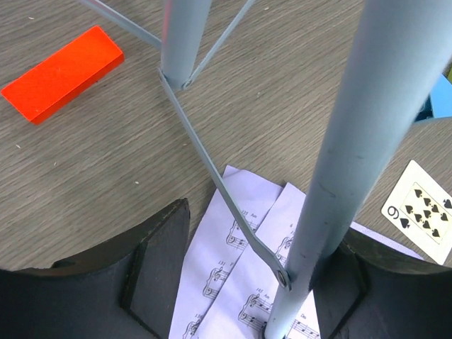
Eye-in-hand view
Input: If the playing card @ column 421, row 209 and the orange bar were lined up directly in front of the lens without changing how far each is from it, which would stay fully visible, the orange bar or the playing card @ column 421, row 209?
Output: The orange bar.
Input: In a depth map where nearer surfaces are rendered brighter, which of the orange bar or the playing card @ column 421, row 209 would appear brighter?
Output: The orange bar.
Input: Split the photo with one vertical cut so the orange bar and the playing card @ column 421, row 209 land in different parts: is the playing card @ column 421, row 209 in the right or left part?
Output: Right.
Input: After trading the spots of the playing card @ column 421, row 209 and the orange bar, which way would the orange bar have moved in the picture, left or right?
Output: Right.
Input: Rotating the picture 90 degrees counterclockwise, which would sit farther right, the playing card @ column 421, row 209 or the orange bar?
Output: The playing card.
